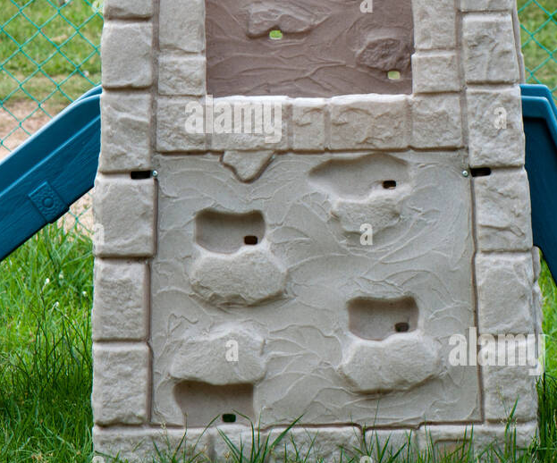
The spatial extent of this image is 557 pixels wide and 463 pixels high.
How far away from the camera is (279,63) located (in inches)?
260

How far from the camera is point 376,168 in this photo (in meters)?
6.46

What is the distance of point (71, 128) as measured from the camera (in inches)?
272

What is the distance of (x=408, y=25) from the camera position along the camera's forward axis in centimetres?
659

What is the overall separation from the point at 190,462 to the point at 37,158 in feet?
3.10

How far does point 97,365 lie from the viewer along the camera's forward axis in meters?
6.40

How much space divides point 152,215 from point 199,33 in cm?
44

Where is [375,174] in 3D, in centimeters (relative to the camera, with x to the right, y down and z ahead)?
(23, -13, 646)

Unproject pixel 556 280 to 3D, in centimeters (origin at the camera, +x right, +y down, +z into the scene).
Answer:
(70, 12, 685)

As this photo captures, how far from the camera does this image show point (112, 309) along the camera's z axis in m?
6.40

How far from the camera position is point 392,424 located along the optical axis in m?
6.50

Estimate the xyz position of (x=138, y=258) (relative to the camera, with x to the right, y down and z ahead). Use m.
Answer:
(-0.33, 0.06, 6.42)

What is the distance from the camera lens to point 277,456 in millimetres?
6485

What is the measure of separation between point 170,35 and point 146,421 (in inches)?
35.8

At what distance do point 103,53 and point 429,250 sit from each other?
2.95ft

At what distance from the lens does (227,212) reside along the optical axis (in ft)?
21.2

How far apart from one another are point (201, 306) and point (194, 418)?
28 centimetres

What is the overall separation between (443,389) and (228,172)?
2.38 ft
